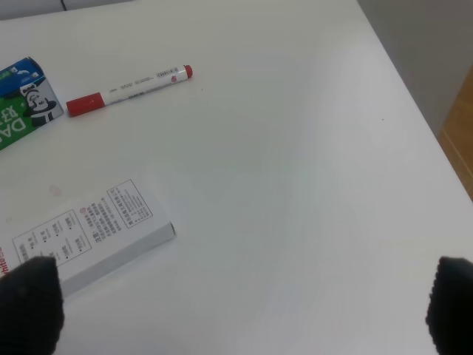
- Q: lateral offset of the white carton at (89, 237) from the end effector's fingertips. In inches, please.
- 4.9 inches to the left
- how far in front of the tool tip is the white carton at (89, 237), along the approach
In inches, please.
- 9.7 inches
